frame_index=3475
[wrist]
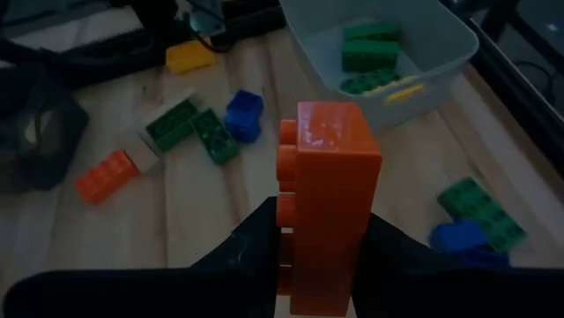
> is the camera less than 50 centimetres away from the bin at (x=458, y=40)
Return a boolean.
true
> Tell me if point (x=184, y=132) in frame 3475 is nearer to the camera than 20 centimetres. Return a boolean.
false
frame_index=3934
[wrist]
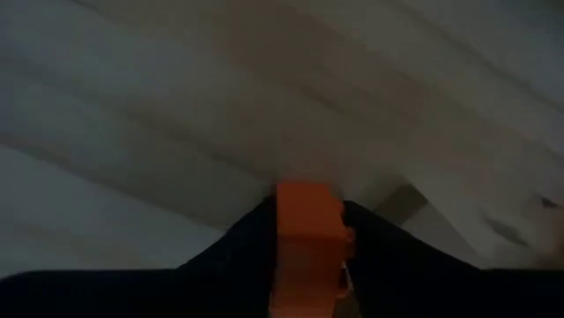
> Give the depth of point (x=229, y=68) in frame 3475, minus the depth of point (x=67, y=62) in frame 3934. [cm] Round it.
32
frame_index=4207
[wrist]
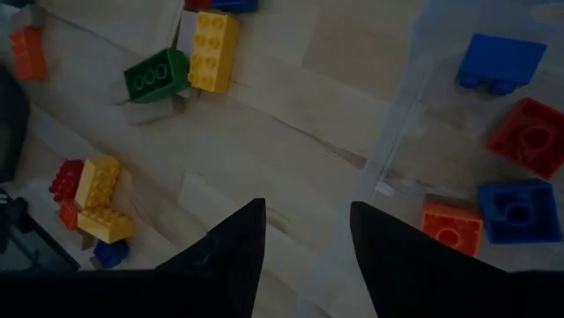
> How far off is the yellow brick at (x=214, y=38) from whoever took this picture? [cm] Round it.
24
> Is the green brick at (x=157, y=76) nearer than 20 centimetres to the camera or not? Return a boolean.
false
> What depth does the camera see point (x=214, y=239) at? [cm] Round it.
7
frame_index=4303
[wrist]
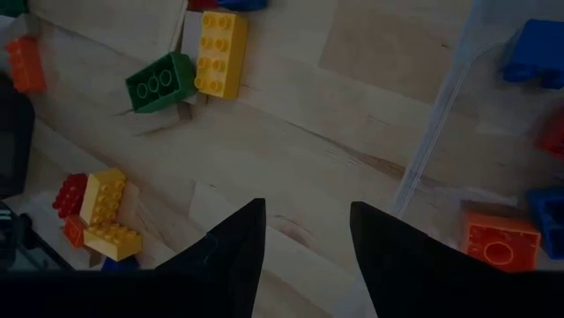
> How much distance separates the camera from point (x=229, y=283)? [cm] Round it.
6
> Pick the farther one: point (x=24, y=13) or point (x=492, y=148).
point (x=24, y=13)
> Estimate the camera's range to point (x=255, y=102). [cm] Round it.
24
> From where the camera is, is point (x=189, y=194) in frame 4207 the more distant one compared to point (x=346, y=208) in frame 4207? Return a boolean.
true
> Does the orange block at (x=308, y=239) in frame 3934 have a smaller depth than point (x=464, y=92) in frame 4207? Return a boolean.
true
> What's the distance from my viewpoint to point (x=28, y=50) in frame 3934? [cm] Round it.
8
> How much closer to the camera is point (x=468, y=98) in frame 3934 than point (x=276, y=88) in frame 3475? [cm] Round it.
28
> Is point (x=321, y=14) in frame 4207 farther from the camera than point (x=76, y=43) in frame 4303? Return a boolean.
false
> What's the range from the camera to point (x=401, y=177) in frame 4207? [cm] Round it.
21
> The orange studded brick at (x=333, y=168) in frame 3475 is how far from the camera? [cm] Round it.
7
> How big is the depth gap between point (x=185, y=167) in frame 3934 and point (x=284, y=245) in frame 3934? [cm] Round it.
2
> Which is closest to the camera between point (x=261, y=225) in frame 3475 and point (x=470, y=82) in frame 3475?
point (x=261, y=225) in frame 3475
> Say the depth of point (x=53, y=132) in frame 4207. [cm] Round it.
42
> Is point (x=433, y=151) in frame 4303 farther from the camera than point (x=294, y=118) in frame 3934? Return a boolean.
true
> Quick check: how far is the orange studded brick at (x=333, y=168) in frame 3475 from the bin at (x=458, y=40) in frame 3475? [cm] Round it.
28
